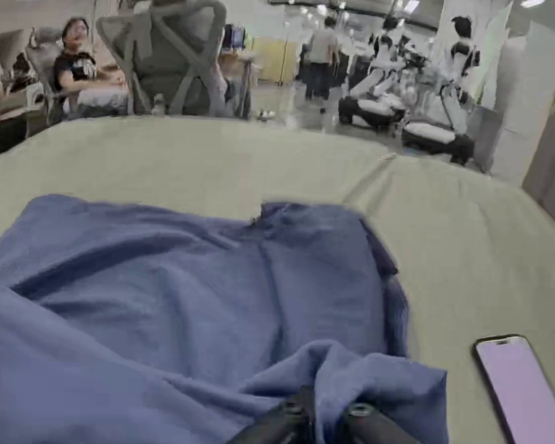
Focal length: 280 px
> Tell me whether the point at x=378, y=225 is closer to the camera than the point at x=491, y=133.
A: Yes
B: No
A: Yes
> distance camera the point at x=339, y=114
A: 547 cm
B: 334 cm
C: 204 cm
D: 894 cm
B: 334 cm
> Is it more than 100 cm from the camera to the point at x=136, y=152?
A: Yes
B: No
B: No
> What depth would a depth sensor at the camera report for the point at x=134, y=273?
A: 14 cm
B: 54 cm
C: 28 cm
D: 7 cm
C: 28 cm
